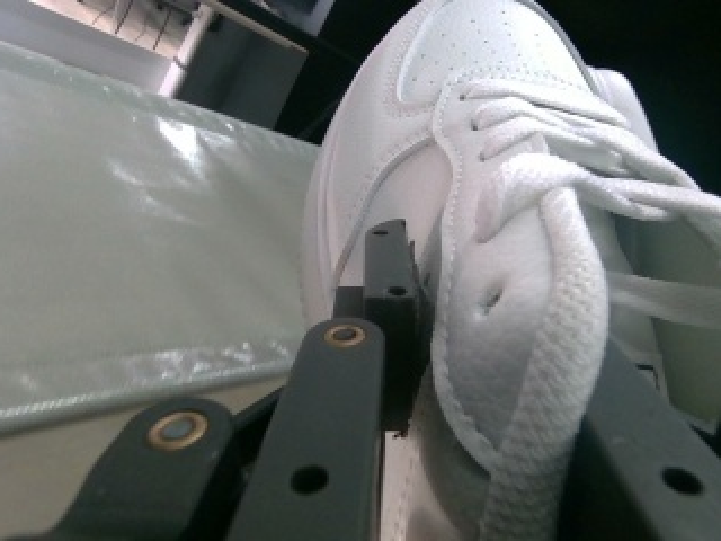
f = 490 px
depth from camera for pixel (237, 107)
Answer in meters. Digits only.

1.892

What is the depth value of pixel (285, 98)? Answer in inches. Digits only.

67.9

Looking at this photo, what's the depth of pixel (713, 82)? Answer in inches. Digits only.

44.6

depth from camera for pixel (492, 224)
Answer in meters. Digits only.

0.082

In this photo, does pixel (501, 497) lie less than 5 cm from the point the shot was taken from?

nope

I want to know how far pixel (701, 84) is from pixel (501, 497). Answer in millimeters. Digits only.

1453

